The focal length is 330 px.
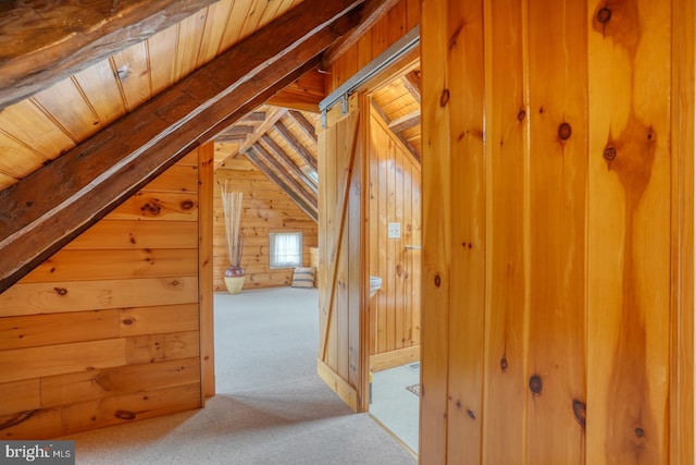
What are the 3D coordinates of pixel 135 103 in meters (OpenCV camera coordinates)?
(-0.57, -0.34, 0.89)

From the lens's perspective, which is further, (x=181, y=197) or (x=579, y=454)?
(x=181, y=197)

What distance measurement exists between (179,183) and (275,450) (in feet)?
5.46

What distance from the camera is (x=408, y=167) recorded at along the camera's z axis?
303cm

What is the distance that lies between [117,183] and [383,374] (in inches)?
94.5

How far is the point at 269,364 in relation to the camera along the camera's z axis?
116 inches

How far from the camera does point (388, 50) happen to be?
5.80 ft

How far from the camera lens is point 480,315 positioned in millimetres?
1023

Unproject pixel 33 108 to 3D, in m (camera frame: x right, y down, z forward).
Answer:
(-0.58, -0.23, 0.61)

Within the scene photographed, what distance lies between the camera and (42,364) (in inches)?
73.3

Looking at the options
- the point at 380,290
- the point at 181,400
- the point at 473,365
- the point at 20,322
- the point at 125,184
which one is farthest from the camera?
the point at 380,290

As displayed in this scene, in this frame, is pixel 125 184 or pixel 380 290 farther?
pixel 380 290

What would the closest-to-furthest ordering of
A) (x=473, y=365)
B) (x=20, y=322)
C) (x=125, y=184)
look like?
(x=473, y=365) → (x=125, y=184) → (x=20, y=322)

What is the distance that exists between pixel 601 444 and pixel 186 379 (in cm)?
221

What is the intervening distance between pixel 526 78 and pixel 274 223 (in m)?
6.52

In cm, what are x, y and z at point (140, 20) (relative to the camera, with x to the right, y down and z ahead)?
(-28, -29, 45)

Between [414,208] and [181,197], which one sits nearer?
[181,197]

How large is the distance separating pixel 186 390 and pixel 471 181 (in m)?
2.18

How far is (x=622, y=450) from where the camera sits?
2.38ft

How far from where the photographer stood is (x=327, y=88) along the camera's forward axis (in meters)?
2.59

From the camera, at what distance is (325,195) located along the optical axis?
104 inches

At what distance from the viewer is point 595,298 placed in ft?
2.51

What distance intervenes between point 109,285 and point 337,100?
1.89m
